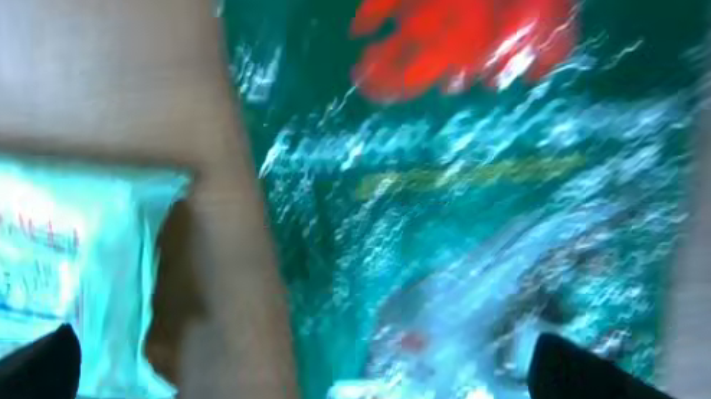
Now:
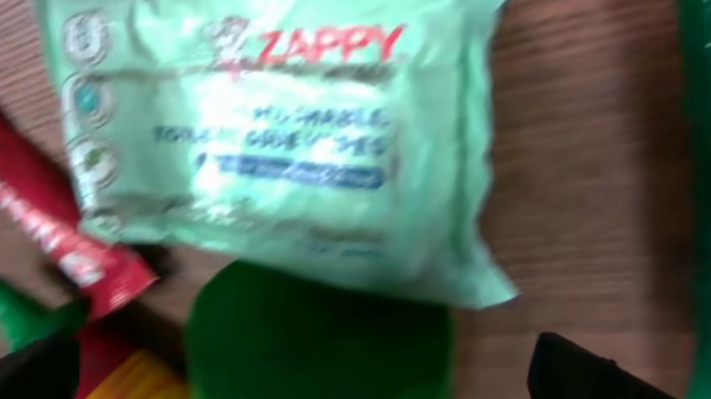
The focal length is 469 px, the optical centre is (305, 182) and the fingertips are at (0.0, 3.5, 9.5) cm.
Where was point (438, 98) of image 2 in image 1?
[114, 266]
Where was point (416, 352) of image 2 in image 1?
out of view
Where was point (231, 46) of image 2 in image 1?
out of view
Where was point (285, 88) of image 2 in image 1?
[0, 246]
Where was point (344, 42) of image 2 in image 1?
[48, 218]
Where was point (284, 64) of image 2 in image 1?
[0, 227]
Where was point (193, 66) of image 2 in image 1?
out of view
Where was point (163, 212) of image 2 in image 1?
out of view
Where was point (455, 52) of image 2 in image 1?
[130, 235]
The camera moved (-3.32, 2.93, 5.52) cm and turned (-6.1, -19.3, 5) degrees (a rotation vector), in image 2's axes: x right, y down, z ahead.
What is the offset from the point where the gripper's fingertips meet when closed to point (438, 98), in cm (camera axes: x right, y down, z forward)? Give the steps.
Match in image 1: (114, 266)
Lens distortion: small
Without the rotation = (114, 266) rotated by (6.1, 19.3, -5) degrees = (288, 219)
Disparity in x = 288 − 438 = -150 px
Pixels from centre = 288 − 305 = -17 px
Depth = (focal length × move right − pixels from centre × move ahead) / disparity = (469 × (-3.32) − (-17) × 5.52) / (-150) = (-1557.08 − (-93.84)) / (-150) = -1463.24 / (-150) = 9.8 cm
Right of the camera = (x − centre x) × depth / focal length = (438 − 305) × 9.8 / 469 = 2.8 cm
Down from the camera = (y − centre y) × depth / focal length = (98 − 182) × 9.8 / 469 = -1.8 cm
Offset = (right, down, depth) − fingertips = (2.8, -1.8, 9.8) − (0.0, 3.5, 9.5) = (2.8, -5.3, 0.3) cm
Would closing now pinch that exact spot? no
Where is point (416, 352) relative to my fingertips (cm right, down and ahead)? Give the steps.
Match in image 1: out of view, so can't triangulate
Depth by eye ≈ 10.6 cm
Right of the camera = (x − centre x) × depth / focal length = (416 − 305) × 10.6 / 469 = 2.5 cm
Down from the camera = (y − centre y) × depth / focal length = (352 − 182) × 10.6 / 469 = 3.8 cm
Offset = (right, down, depth) − fingertips = (2.5, 3.8, 10.6) − (0.0, 3.5, 9.5) = (2.5, 0.3, 1.1) cm
Would closing now pinch that exact spot? maybe
